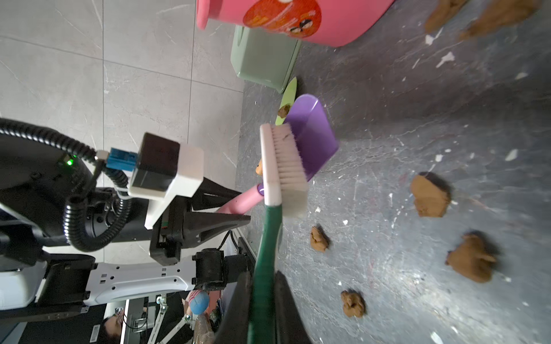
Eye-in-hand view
Is the spot at (224, 220) or the brush located at (270, 160) the nearer one? -> I'd say the brush located at (270, 160).
Is the spot at (200, 262) or the spot at (285, 262) the nearer one? -> I'd say the spot at (285, 262).
Is the spot at (252, 80) or the spot at (398, 212) the nearer one? -> I'd say the spot at (398, 212).
Is the spot at (401, 17) or the spot at (181, 189) the nearer one? -> I'd say the spot at (181, 189).
